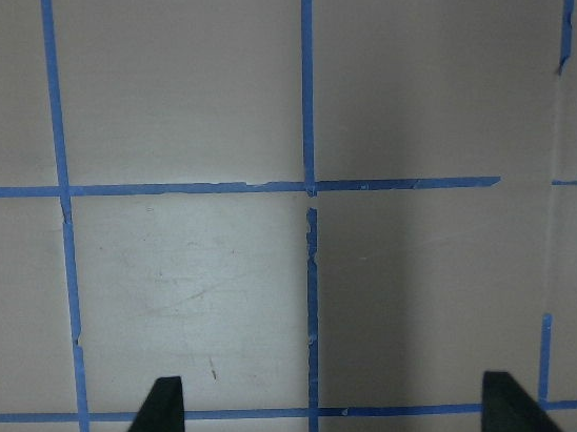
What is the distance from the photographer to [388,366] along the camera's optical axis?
0.508m

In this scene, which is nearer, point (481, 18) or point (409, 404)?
point (481, 18)

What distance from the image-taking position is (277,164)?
474 mm

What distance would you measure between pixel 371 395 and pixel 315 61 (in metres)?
0.345

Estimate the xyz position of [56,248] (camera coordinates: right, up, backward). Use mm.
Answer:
(-230, -32, -486)

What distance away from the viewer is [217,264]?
490mm

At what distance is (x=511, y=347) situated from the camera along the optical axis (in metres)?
0.506

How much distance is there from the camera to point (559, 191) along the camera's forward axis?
48.0 cm

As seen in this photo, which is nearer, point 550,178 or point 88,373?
point 550,178

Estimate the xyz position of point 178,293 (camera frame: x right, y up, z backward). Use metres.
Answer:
(-0.111, -0.079, -0.494)

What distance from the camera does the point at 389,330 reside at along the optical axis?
0.502 metres

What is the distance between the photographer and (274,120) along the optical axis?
0.467 meters

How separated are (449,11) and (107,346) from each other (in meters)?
0.469

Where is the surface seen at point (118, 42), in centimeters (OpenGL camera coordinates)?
(-15.9, 16.2, -45.4)

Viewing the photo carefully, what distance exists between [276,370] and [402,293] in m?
0.152

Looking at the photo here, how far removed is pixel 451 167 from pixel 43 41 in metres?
0.405

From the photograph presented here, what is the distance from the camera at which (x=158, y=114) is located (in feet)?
1.527

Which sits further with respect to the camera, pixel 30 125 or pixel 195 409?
pixel 195 409

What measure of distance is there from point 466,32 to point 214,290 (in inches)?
13.74

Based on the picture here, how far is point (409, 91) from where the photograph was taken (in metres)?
0.463

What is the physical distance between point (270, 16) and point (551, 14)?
0.863ft
